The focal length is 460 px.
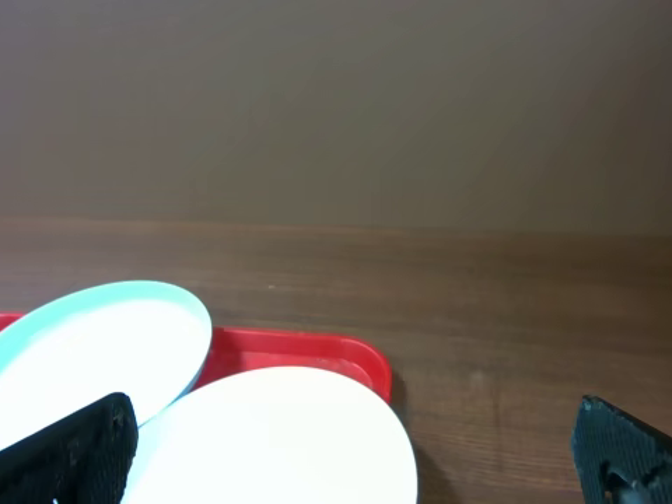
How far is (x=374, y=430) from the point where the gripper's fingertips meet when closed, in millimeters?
200

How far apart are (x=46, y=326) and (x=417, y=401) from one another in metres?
0.32

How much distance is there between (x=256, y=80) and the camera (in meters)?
0.56

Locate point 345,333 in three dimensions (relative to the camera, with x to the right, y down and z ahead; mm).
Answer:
(9, 74, 413)

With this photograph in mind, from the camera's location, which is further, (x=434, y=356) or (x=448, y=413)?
(x=434, y=356)

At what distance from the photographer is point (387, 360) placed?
381 mm

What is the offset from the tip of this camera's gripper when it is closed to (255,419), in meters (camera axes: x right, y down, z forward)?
(-0.058, 0.079, 0.214)

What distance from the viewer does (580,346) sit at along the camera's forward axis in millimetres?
383

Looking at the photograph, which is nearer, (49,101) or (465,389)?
(465,389)

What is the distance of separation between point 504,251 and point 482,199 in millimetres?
76

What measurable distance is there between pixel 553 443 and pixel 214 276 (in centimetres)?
37.1

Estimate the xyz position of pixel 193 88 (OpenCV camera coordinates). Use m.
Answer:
(-0.178, -0.205, 0.575)

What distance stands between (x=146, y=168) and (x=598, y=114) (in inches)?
22.89

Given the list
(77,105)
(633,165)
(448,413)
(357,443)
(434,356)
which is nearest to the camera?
(357,443)

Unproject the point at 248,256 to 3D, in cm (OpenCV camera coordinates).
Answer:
(-10.5, 0.6, 55.6)

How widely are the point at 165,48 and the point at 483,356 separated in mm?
504

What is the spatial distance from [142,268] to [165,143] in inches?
7.13

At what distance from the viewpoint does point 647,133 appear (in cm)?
50.7

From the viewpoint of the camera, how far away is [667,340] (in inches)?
15.10

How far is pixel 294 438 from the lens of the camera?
0.980 ft

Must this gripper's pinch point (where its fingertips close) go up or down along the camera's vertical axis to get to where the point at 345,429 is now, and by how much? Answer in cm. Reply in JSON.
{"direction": "down", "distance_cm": 8.0}

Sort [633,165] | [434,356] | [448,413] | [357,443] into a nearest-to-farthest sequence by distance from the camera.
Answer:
[357,443] → [448,413] → [434,356] → [633,165]

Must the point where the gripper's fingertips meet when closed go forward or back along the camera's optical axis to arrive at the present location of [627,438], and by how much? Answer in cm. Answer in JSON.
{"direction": "back", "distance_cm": 2.0}

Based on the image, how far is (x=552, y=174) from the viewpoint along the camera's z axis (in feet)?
1.80

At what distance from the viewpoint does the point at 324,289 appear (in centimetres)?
48.6

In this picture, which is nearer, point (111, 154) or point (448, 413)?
point (448, 413)

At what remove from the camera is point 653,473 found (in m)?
0.07
